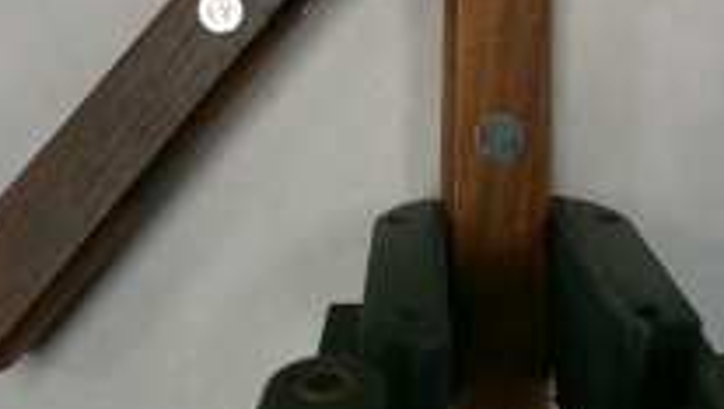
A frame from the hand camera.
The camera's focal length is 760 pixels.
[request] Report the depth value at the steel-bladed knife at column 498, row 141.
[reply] That's 88 millimeters.
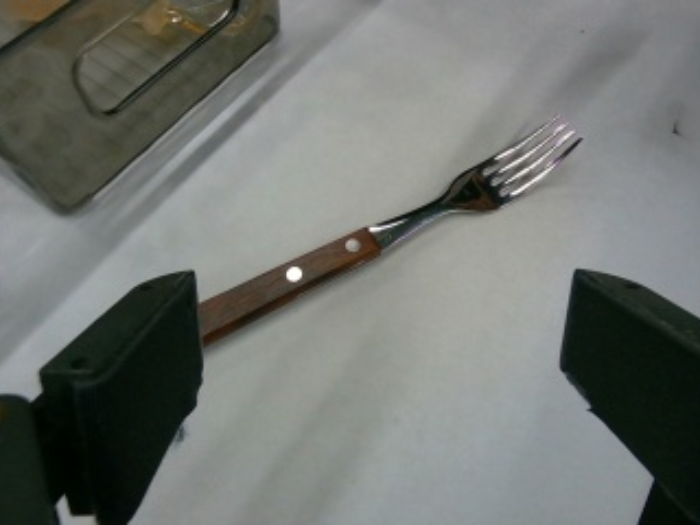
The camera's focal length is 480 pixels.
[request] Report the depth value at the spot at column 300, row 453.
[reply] That's 169 millimeters.
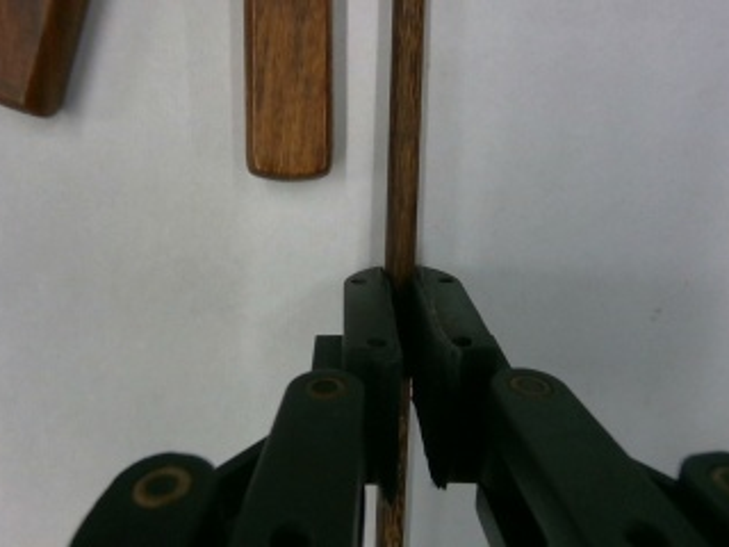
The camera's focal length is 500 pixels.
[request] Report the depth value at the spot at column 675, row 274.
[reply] That's 108 millimeters.
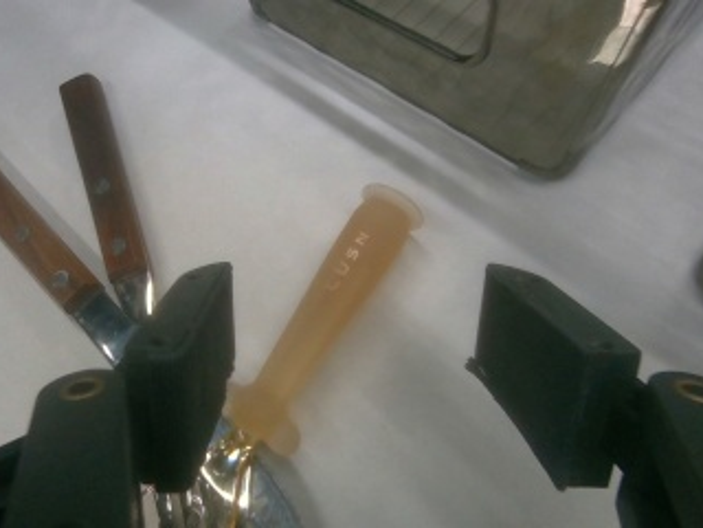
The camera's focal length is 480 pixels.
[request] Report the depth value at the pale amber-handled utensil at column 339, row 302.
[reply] That's 135 millimeters.
